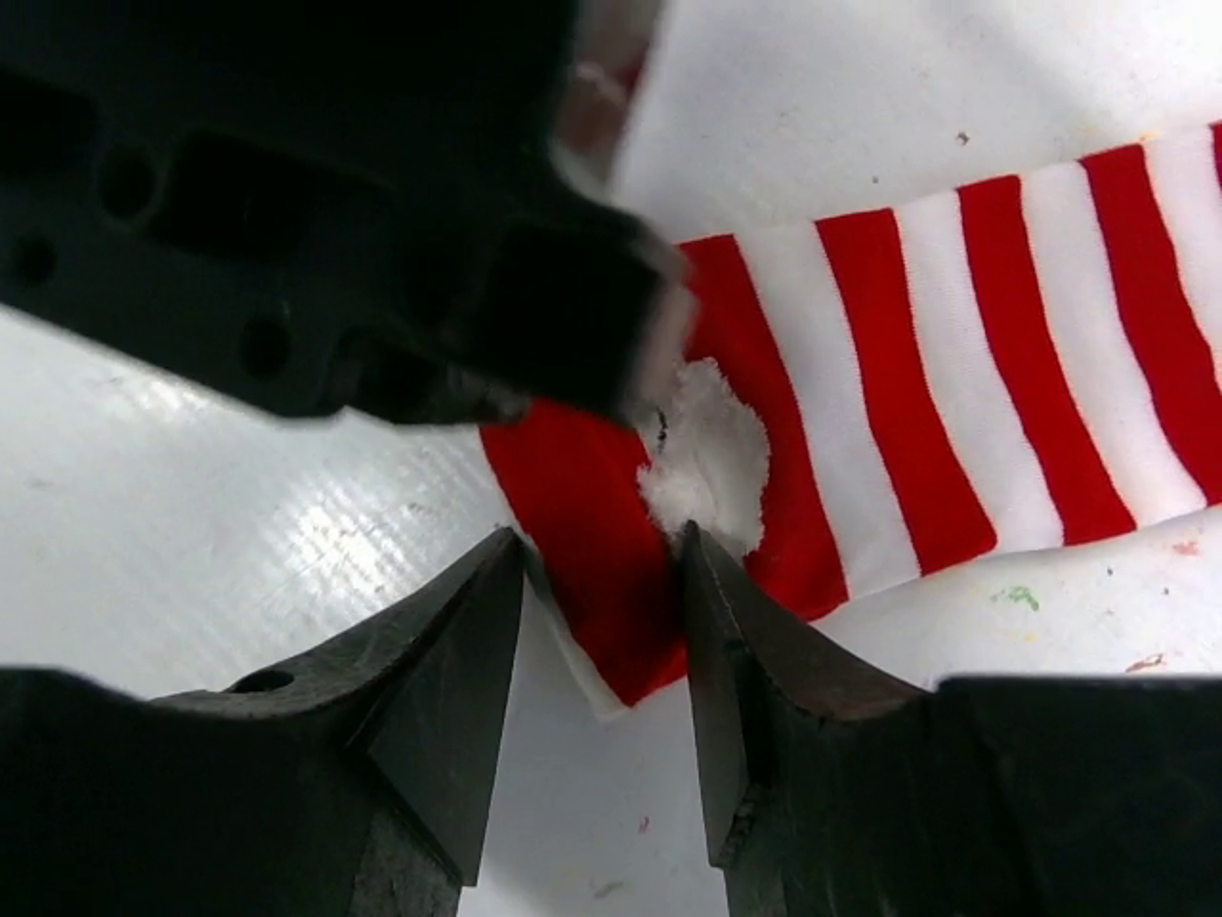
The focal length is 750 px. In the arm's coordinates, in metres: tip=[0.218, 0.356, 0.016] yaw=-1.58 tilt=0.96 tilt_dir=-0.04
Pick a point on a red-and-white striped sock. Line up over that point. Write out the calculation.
Red-and-white striped sock: pixel (978, 367)
Going straight down, the gripper lands at: (599, 547)
Error right in the picture ≈ 0.080 m
Error up in the picture ≈ 0.038 m
Picture right, in the arm's axes = (cos(yaw), sin(yaw)) = (cos(-1.58), sin(-1.58)) = (-0.009, -1.000)
Picture up, in the arm's axes = (-sin(yaw), cos(yaw)) = (1.000, -0.009)
Move = error right · picture right + error up · picture up = 0.080 · (-0.009, -1.000) + 0.038 · (1.000, -0.009) = (0.037, -0.080) m
Goal = tip + move = (0.218, 0.356) + (0.037, -0.080) = (0.255, 0.276) m
Length of the move = √(0.037² + (-0.080)²) = 0.088 m
Already lined up (within 0.02 m)? 0.088 ≥ 0.02, so no
